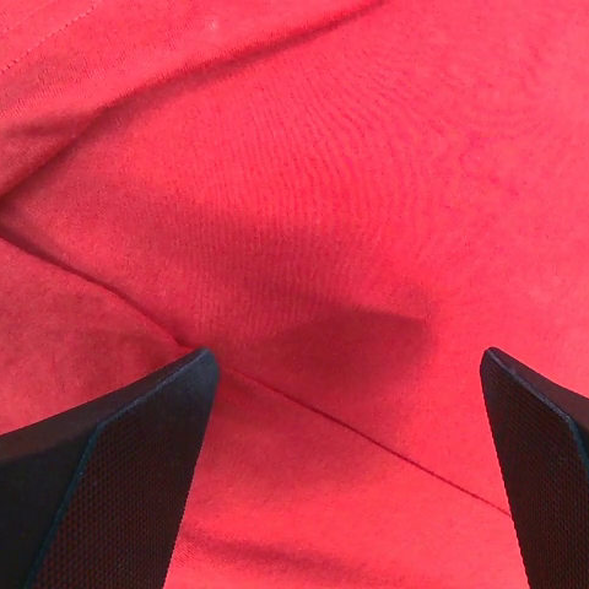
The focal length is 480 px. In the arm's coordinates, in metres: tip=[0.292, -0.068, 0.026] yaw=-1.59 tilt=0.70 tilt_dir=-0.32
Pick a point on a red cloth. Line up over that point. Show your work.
Red cloth: at (346, 195)
Where the gripper would land: (337, 349)
Gap right in the image: about 0.003 m
Gap up in the image: about 0.050 m
Image right, in the arm's axes = (cos(yaw), sin(yaw)) = (cos(-1.59), sin(-1.59)) = (-0.019, -1.000)
Image up, in the arm's axes = (-sin(yaw), cos(yaw)) = (1.000, -0.019)
Move = gap right * image right + gap up * image up = 0.003 * (-0.019, -1.000) + 0.050 * (1.000, -0.019) = (0.050, -0.004) m
New position = tip + move = (0.292, -0.068) + (0.050, -0.004) = (0.342, -0.072) m
Length of the move = sqrt(0.050^2 + (-0.004)^2) = 0.050 m
Lined up already (within 0.02 m)? 0.050 >= 0.02, so no
